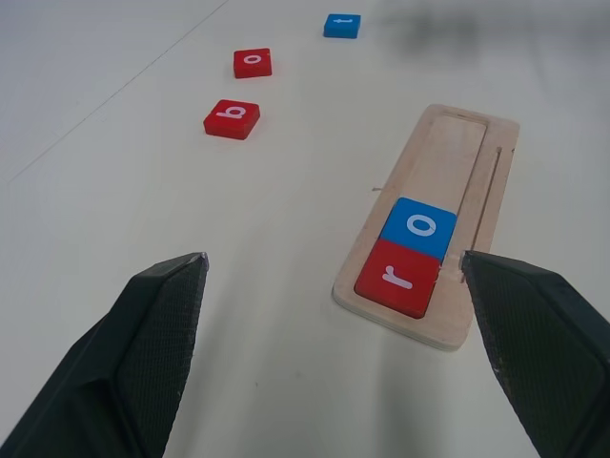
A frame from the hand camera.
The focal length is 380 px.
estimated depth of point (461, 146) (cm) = 22
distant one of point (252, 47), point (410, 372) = point (252, 47)
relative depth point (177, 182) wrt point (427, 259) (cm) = 5
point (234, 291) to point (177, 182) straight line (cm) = 8
